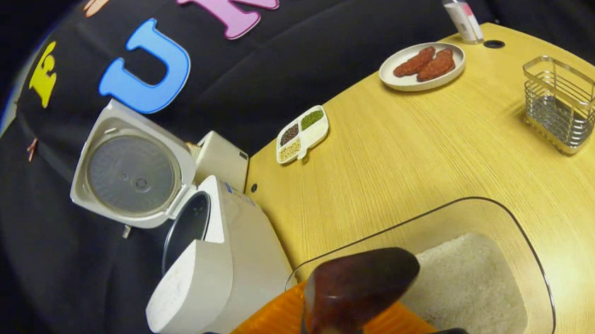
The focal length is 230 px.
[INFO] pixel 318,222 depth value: 14.3 in
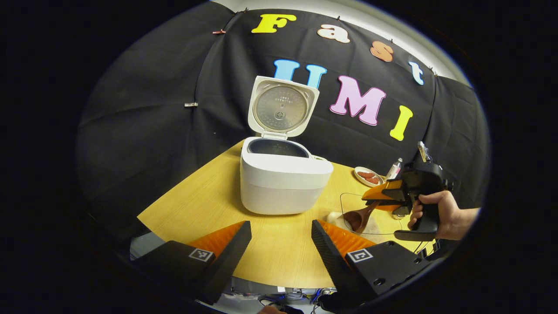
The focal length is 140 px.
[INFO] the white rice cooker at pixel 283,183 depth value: 11.5 in
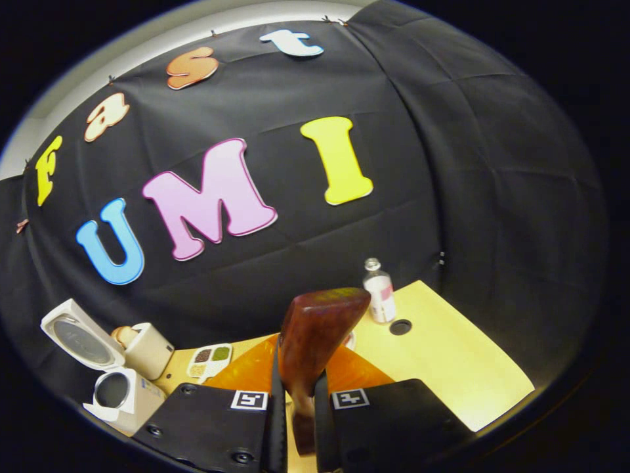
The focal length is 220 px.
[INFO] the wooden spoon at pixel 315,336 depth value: 2.7 in
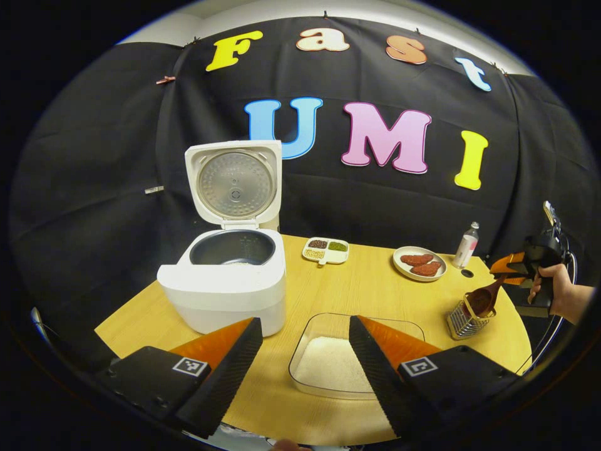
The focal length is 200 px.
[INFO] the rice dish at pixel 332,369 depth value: 10.2 in
